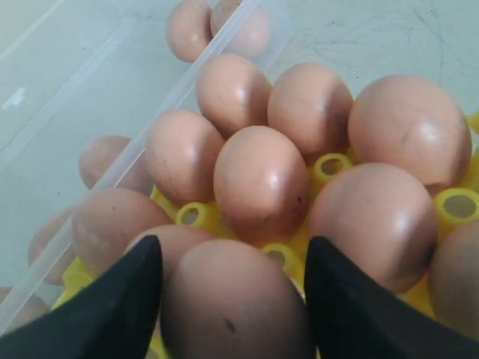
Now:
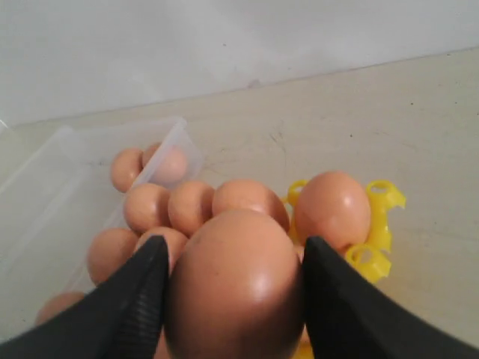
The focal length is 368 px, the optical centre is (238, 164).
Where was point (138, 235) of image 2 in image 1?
[212, 130]
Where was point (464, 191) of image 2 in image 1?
out of view
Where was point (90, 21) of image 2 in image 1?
out of view
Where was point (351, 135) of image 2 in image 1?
out of view
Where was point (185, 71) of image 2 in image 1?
out of view
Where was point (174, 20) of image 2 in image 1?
out of view
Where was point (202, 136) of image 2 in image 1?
[291, 0]
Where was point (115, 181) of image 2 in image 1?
[173, 44]
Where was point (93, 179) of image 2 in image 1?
[139, 37]
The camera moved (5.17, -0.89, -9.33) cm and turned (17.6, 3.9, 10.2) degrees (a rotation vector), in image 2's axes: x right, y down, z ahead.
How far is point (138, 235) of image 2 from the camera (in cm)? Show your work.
Match in image 1: (212, 130)
Lens distortion: small
With the camera's turn undone = (212, 130) rotated by (-17.6, -3.9, -10.2) degrees = (190, 252)
Shift in x = 190 − 138 = 52 px
Pixels from centre = 190 − 238 = -48 px
Depth = (focal length × move right − pixels from centre × move ahead) / shift = (368 × 5.17 − (-48) × (-9.33)) / 52 = (1902.56 − 447.84) / 52 = 1454.72 / 52 = 28.0 cm
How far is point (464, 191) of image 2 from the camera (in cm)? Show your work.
Match in image 1: out of view, so can't triangulate
Depth ≈ 23.8 cm
